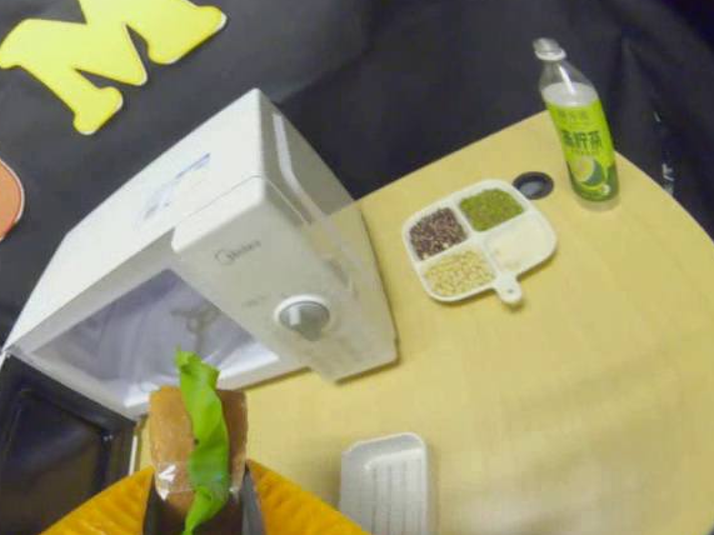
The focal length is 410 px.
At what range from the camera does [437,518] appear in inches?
10.75

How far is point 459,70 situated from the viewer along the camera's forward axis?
0.591m

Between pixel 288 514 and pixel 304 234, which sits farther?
pixel 304 234

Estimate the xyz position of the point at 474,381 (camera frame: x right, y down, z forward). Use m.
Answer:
(0.119, 0.113, 0.359)

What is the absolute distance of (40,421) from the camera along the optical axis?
292 mm

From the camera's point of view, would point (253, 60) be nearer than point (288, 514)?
No

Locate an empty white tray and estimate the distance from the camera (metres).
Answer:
(385, 489), 0.301 metres

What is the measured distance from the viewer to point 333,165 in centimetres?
66.3

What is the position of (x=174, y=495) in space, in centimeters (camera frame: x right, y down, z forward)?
(-5.2, 8.4, 10.0)

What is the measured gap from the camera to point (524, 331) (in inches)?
14.64

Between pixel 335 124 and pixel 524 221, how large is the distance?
345 millimetres

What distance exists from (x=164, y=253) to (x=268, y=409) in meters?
0.259

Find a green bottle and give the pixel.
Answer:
[575,126]

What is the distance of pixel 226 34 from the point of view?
503mm

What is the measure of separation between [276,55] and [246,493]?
0.626 meters

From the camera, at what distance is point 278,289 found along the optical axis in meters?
0.285

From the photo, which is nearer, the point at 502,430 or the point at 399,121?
the point at 502,430

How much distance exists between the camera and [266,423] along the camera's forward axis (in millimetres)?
412

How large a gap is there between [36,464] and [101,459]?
9.1 cm
